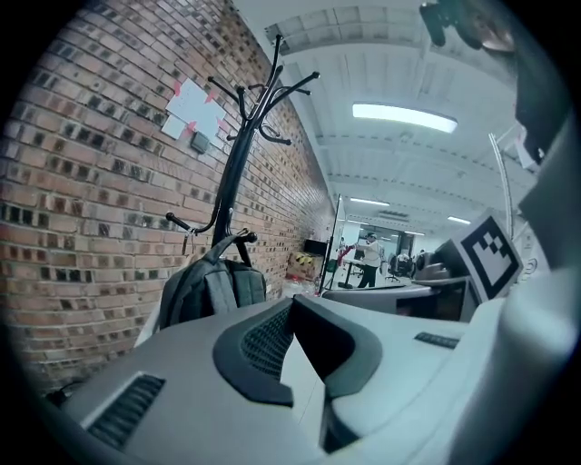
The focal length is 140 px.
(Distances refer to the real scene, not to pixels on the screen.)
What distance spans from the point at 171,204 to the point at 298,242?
172.2 centimetres

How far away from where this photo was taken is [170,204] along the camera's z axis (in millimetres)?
477

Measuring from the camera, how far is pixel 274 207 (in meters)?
1.27

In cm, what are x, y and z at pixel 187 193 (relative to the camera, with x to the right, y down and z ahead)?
(-48.6, -17.8, 54.0)

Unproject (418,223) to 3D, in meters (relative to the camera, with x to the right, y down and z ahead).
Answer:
(3.734, -0.235, 3.193)

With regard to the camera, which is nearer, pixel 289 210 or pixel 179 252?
pixel 179 252

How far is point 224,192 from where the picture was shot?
12.39 inches

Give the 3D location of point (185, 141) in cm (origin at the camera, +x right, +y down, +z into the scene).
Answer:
(-47.1, -40.5, 45.4)

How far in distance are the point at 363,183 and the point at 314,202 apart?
1623 millimetres

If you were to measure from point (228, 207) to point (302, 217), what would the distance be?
5.721 ft

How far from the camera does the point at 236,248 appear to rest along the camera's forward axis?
920 millimetres

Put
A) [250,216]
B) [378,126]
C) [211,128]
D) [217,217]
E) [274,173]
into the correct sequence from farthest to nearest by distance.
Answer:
1. [378,126]
2. [274,173]
3. [250,216]
4. [211,128]
5. [217,217]

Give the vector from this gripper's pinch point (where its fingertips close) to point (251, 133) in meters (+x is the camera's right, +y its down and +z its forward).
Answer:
(-0.116, -0.323, 0.212)

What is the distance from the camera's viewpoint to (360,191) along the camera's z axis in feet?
10.98

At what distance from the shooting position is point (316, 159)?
2.08 m

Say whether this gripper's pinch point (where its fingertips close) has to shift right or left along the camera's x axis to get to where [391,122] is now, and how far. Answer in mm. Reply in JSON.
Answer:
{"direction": "right", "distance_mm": 1342}

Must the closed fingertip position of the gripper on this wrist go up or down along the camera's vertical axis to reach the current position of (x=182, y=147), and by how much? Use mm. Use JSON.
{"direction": "up", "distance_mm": 424}

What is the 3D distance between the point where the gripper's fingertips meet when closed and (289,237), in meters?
1.62

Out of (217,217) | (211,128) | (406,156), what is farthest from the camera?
(406,156)

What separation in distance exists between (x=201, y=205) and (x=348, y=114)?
2.07m

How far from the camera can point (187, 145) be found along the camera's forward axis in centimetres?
46.9

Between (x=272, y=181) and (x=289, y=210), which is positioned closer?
(x=272, y=181)

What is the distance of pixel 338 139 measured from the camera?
1943 mm

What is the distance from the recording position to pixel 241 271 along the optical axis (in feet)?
0.93

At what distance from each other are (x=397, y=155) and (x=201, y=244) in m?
3.00

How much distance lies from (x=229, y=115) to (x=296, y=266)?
1693 millimetres

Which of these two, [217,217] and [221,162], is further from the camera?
[221,162]
